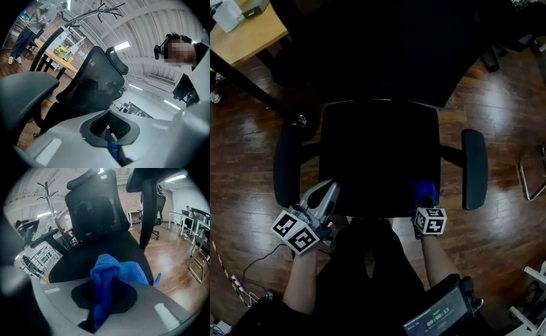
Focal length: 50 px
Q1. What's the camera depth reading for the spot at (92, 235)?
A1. About 389 millimeters from the camera.

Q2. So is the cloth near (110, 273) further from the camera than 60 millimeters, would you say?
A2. yes

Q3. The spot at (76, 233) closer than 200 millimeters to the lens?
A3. no

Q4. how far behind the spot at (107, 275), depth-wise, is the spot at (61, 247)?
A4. It's 242 millimeters deeper.

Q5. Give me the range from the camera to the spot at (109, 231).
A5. The spot at (109, 231) sits about 344 millimeters away.

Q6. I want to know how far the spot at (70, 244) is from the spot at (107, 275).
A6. Approximately 819 millimeters.

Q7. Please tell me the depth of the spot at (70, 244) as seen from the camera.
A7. Maybe 669 millimeters.

